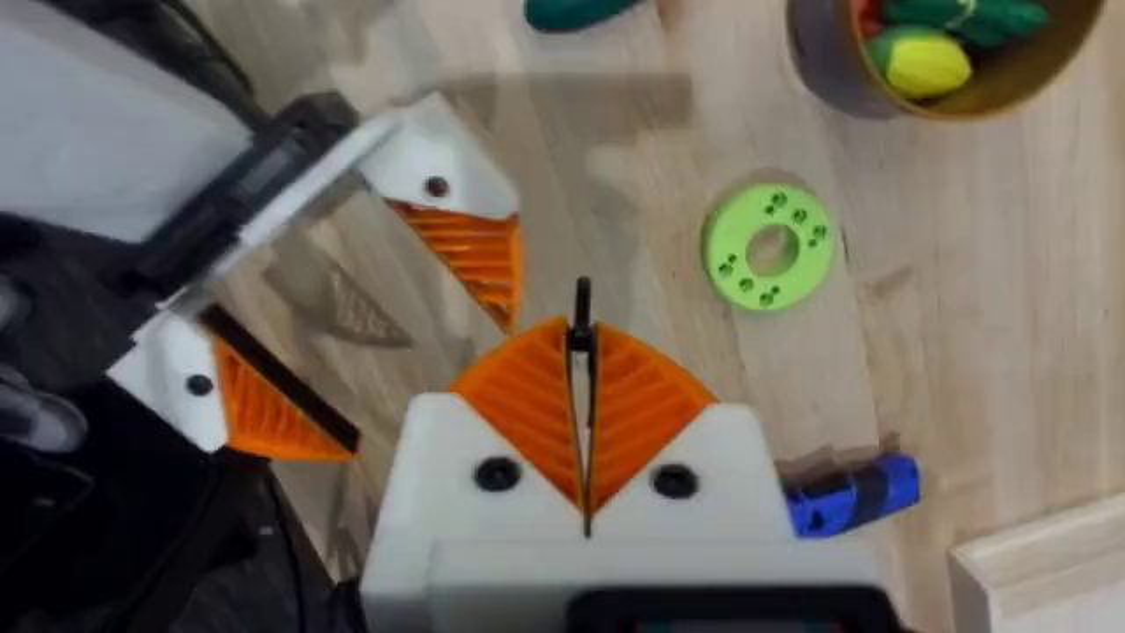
Which one is less deep in the scene, the bucket seen at 1013,72 or the lime-green disc seen at 767,208? -> bucket
narrower than 200 mm, the lime-green disc seen at 767,208? True or false? -> true
Can you measure the lime-green disc seen at 767,208 to the bucket seen at 1013,72? In mm, please. Number only. -> 150
